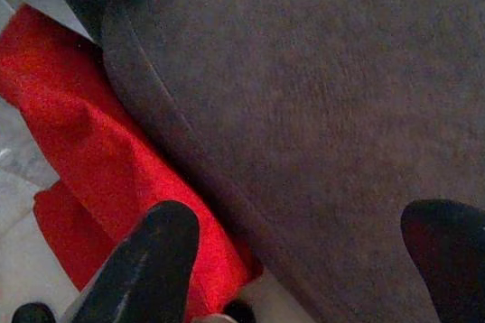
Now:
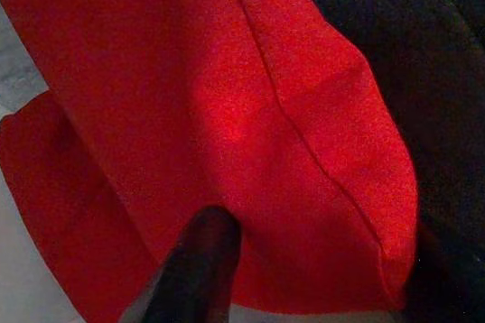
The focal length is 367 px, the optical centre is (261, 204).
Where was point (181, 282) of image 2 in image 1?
on the gripper
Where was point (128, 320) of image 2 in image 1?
on the gripper
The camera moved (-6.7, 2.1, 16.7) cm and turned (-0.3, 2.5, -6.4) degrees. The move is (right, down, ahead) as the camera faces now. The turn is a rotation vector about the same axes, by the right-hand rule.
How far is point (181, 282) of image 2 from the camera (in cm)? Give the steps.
In image 1: it moves with the camera, so can't triangulate
Depth by eye ≈ 6.4 cm
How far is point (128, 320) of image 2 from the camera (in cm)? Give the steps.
In image 1: it moves with the camera, so can't triangulate
Depth by eye ≈ 6.1 cm
